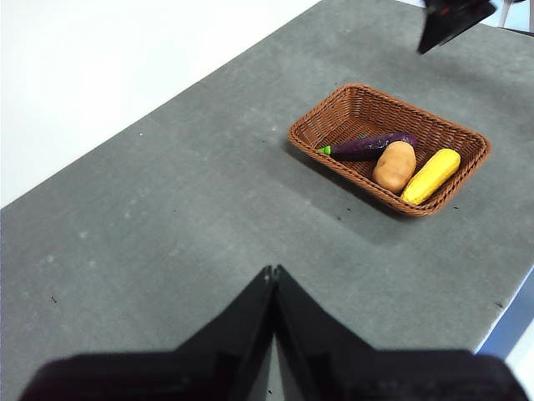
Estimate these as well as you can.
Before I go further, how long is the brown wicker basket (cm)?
28.5
